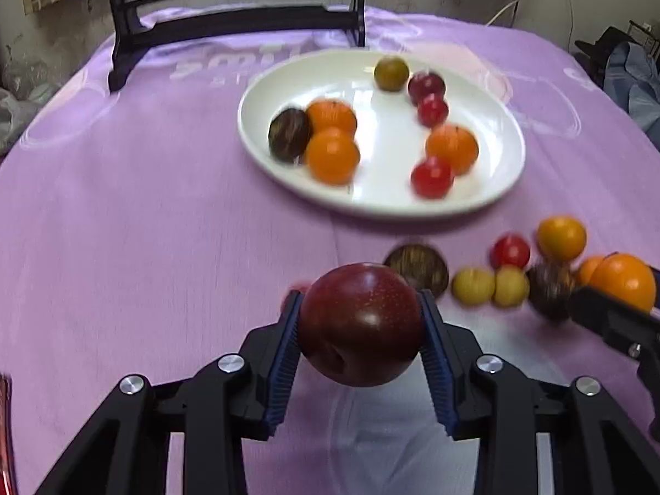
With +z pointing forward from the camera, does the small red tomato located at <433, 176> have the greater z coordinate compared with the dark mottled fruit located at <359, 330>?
Yes.
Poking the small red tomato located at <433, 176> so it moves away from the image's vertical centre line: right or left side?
Left.
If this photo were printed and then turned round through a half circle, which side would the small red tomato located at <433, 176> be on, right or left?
Left.
